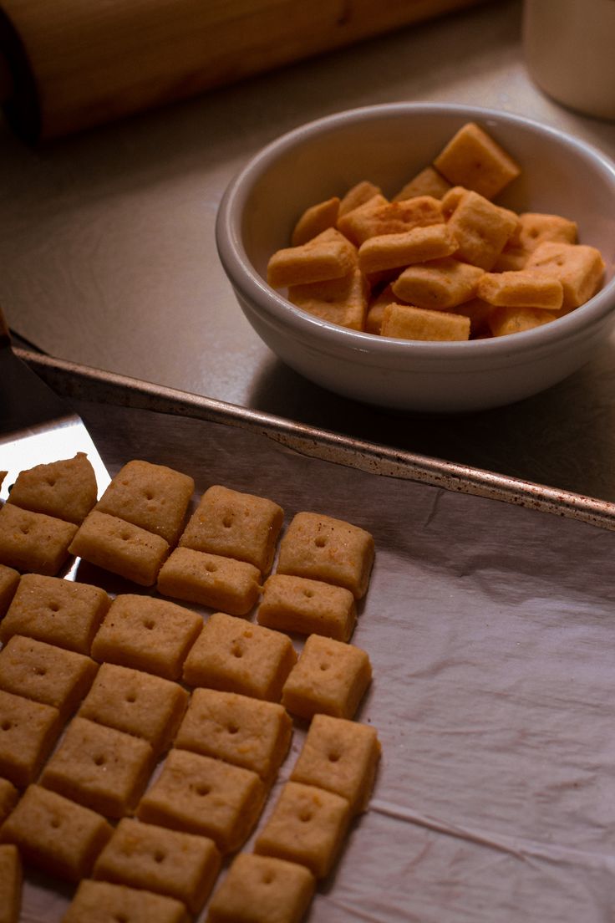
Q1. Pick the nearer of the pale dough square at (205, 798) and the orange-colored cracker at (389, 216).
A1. The pale dough square.

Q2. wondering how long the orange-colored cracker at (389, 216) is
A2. 30 mm.

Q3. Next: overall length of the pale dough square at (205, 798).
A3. 26 mm.

